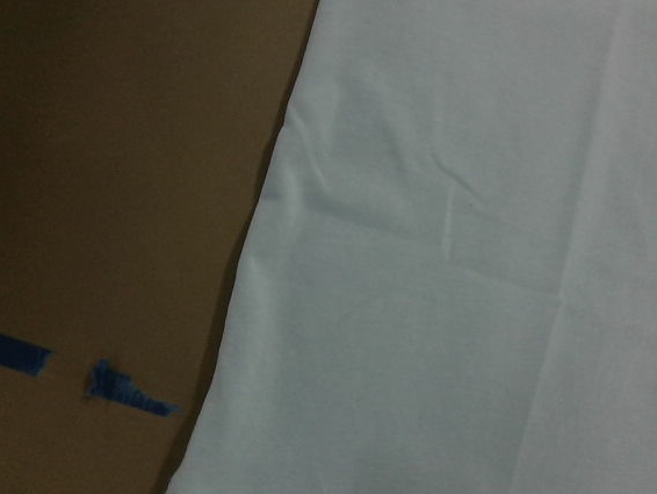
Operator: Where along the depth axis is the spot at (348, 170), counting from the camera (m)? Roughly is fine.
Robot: 0.23 m
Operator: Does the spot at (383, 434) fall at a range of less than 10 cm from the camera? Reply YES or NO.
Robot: NO
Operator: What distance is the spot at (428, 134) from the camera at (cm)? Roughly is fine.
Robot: 24 cm
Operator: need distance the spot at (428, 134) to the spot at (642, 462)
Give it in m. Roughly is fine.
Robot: 0.18 m
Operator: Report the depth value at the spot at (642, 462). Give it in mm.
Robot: 252 mm
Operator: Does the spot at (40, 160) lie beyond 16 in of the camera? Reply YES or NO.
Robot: NO
